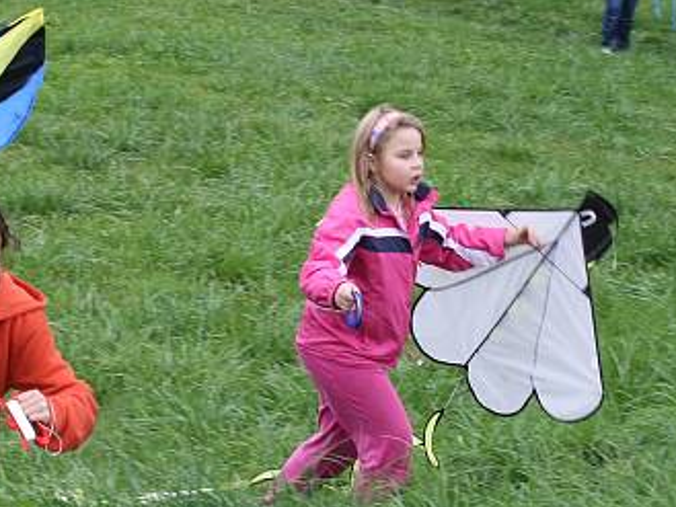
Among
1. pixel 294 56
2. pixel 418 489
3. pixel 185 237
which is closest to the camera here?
pixel 418 489

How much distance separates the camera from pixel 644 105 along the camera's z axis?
45.2 ft

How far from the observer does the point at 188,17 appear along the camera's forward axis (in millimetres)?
16576

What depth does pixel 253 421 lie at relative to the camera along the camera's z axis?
6.10 m

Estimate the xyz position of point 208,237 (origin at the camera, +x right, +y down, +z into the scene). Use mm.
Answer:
(-736, -93, 8575)

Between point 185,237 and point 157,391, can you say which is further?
point 185,237

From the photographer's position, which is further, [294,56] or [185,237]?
[294,56]

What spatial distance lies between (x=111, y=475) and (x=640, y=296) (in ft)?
12.3

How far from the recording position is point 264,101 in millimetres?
12600

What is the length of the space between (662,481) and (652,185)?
5.80m

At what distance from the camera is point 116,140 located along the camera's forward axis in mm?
10712

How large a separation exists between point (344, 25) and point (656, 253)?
9.32m

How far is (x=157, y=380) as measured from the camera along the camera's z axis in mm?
6504

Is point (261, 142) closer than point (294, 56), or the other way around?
point (261, 142)

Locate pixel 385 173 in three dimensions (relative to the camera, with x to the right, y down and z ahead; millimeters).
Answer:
(153, -262, 4979)

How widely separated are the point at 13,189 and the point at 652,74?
27.0 ft

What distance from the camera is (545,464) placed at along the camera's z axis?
18.0ft

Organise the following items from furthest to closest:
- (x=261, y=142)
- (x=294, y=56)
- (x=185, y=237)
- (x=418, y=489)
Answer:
(x=294, y=56) > (x=261, y=142) > (x=185, y=237) > (x=418, y=489)

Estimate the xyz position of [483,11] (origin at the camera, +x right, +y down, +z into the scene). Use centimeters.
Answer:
(193, -322, 2038)

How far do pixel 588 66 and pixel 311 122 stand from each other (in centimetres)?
463

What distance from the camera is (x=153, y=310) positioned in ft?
24.1

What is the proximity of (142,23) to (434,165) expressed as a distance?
5.94 meters

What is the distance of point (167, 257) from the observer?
27.2 feet
